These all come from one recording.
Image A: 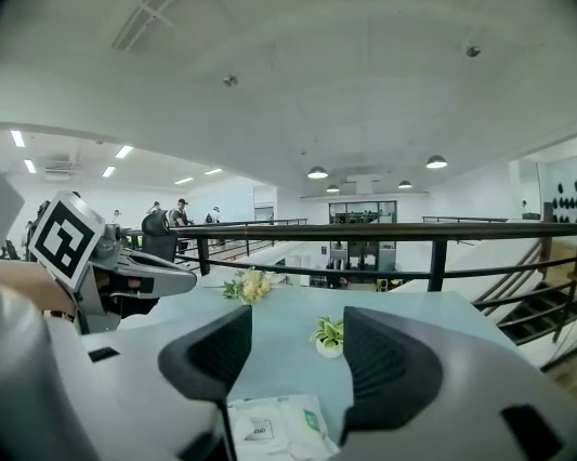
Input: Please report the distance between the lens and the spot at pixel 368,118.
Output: It's about 3.08 meters away.
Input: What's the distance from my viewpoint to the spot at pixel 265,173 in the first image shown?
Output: I'd say 4.70 meters.
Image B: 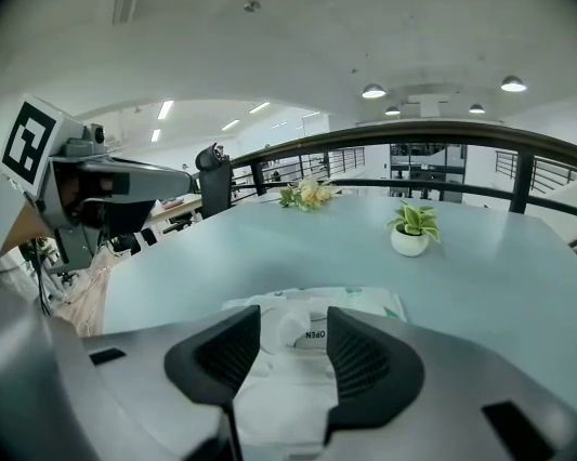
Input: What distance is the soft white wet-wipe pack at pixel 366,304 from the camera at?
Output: 0.13 meters from the camera.
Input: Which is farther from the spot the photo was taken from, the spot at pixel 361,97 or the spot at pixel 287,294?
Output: I think the spot at pixel 361,97.
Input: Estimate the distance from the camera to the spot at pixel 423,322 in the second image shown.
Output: That's 0.13 meters.
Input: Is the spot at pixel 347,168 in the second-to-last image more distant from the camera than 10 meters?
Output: no
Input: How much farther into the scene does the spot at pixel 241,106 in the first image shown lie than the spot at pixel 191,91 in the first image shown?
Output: That's about 0.87 meters.
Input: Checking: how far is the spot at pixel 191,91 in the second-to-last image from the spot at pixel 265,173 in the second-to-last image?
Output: 3.02 meters or so.
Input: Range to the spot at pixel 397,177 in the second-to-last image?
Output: Close to 5.15 meters.
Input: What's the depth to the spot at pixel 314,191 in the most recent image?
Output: It's 0.51 meters away.
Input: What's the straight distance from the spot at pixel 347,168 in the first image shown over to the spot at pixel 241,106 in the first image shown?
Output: It comes to 4.37 meters.
